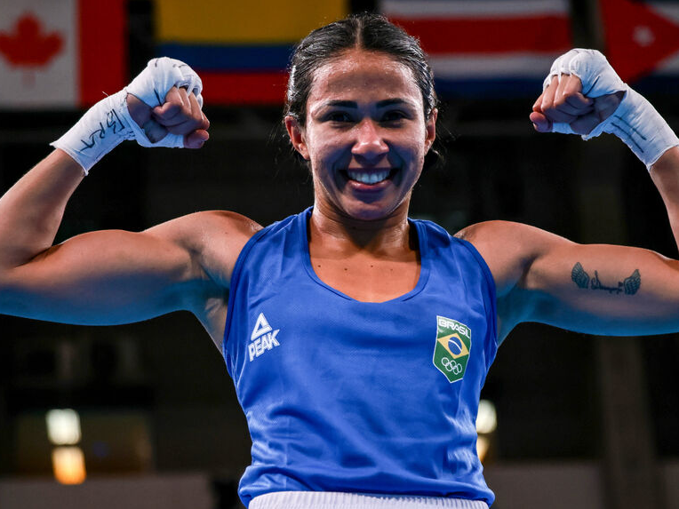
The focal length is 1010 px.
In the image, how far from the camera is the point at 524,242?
2132 millimetres

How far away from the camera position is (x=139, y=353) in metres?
8.70

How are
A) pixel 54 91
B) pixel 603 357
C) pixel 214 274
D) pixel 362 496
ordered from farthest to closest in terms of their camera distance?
1. pixel 603 357
2. pixel 54 91
3. pixel 214 274
4. pixel 362 496

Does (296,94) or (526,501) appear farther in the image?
(526,501)

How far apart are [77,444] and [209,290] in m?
6.83

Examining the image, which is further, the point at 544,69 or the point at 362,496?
the point at 544,69

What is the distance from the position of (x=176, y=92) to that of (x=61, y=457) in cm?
699

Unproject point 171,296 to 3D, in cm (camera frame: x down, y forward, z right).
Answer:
(9, 207, -34)

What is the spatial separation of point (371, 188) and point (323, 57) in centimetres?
32

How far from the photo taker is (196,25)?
701 centimetres

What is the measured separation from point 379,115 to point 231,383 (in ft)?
22.0

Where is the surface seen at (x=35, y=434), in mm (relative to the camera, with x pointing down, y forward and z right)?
(1520, 8513, -2557)

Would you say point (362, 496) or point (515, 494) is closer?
point (362, 496)

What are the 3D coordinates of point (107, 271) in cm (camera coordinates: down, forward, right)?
(3, 199, -46)

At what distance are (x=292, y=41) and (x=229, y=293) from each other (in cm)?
522

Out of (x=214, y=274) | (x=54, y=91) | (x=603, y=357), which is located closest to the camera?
(x=214, y=274)

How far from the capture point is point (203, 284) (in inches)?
81.8

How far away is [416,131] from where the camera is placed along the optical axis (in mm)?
2022

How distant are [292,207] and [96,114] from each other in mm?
6961

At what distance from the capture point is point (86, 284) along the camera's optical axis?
1.98 m

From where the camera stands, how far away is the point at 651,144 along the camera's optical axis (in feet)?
6.96

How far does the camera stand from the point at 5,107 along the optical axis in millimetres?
6914

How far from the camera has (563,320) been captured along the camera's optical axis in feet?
7.05
